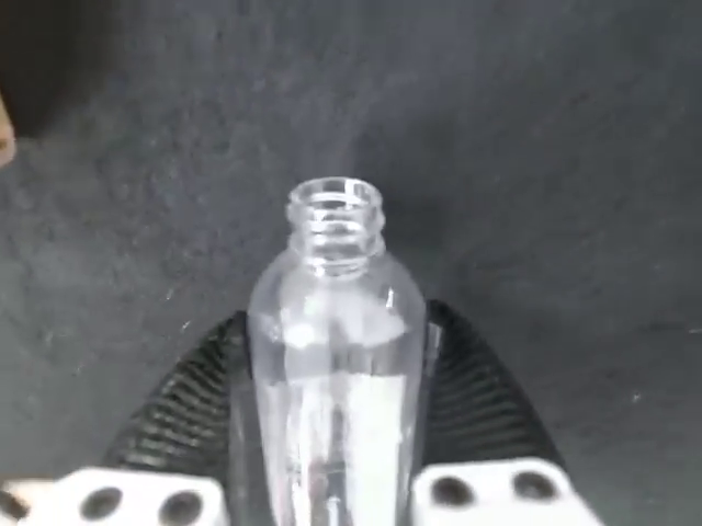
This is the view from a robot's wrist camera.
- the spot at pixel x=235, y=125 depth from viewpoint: 11.5 centimetres.
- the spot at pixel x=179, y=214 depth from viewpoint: 13.0 centimetres.
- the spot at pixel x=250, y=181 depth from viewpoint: 12.2 centimetres.
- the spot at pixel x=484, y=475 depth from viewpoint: 7.9 centimetres.
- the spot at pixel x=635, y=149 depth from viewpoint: 10.5 centimetres.
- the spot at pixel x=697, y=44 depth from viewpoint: 9.3 centimetres.
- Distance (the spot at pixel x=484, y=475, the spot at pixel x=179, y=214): 9.4 centimetres.
